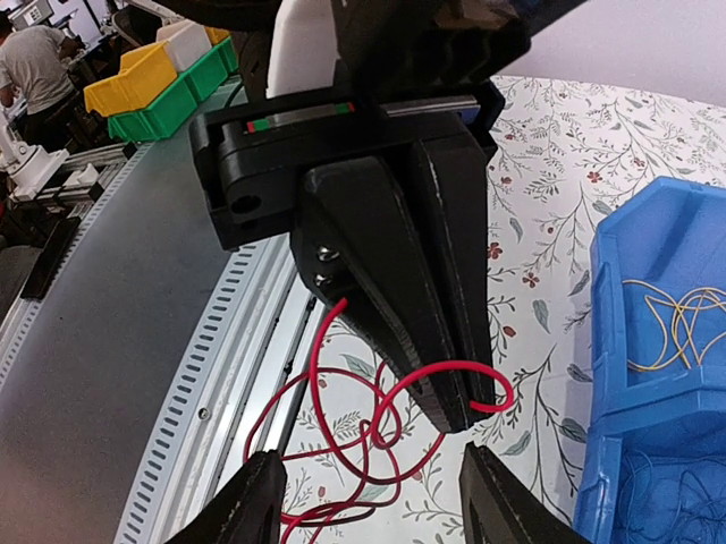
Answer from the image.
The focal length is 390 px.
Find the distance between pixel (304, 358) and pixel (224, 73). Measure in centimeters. 68.0 centimetres.
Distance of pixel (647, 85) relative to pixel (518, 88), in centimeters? 26.5 centimetres.
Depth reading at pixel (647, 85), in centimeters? 48.9 centimetres.
